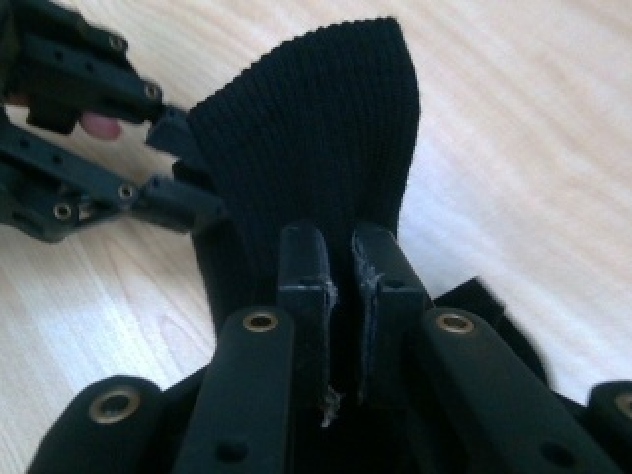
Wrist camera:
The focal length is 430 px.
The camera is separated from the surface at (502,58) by 23 centimetres.
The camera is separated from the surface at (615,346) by 18 centimetres.
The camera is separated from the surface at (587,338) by 18 centimetres.
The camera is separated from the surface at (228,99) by 10 centimetres.
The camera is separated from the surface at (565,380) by 17 centimetres.
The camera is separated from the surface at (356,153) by 11 centimetres.
